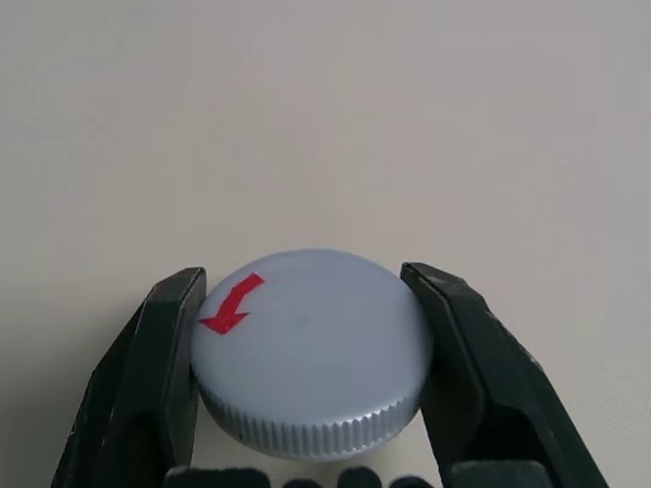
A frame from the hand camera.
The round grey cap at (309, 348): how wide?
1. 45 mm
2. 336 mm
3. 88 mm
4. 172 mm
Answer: 1
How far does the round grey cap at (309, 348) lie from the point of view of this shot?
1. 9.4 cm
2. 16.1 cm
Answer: 1
